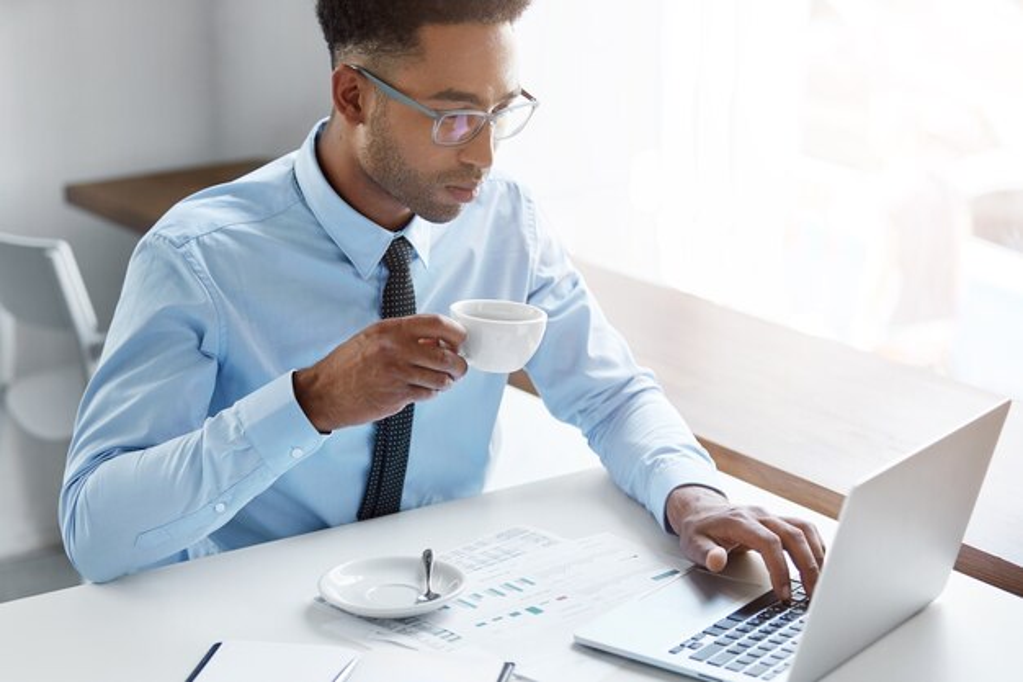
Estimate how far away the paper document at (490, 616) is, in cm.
142.3
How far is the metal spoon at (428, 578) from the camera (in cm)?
140.0
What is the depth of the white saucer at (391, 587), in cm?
140.3
